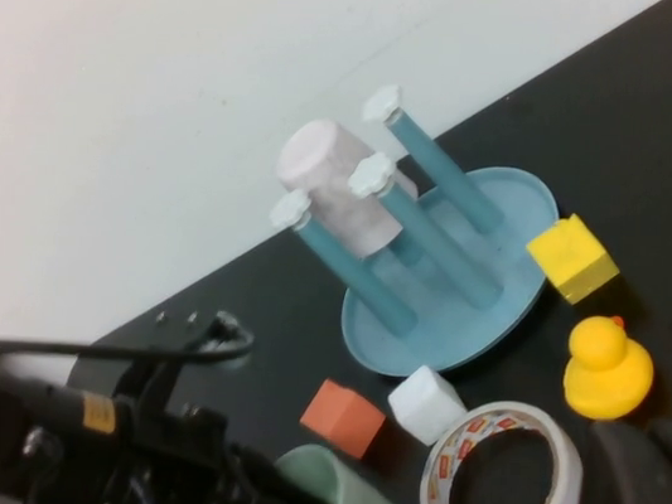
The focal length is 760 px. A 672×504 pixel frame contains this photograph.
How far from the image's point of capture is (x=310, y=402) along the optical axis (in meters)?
0.478

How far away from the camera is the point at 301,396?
0.487m

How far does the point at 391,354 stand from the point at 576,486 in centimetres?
14.4

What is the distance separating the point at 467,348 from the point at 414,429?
0.056 metres

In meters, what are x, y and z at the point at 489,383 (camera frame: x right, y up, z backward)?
(0.080, -0.068, -0.395)

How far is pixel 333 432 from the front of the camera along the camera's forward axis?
1.355 feet

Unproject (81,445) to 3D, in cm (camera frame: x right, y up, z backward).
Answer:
(-9.8, -7.4, -29.2)

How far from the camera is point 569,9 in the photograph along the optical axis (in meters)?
0.495

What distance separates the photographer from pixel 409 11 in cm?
50.6

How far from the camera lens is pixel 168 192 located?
64.2 cm

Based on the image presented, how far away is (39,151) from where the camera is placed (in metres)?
0.629

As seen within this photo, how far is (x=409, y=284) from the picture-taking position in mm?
470

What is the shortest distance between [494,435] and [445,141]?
0.241 metres

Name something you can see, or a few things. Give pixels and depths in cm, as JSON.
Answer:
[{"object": "tape roll", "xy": [502, 484], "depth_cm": 35.3}]

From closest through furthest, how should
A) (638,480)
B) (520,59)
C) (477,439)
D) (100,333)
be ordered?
1. (638,480)
2. (477,439)
3. (520,59)
4. (100,333)

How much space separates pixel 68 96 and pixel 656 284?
1.442 feet

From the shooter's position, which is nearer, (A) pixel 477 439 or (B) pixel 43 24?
(A) pixel 477 439

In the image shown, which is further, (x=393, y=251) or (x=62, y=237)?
(x=62, y=237)
